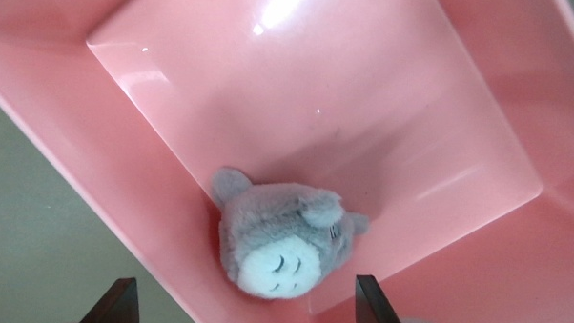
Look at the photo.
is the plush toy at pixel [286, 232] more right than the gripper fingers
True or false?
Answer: True
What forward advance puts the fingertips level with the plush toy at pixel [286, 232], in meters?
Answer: Measured along the approach axis, the fingertips are short of the plush toy at pixel [286, 232] by 0.060 meters.
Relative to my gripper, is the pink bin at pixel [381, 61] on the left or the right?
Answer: Relative to my fingers, the pink bin at pixel [381, 61] is on my right.
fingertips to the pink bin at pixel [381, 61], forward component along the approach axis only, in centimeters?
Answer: The pink bin at pixel [381, 61] lies ahead of the gripper tips, along the gripper axis, by 10.7 centimeters.
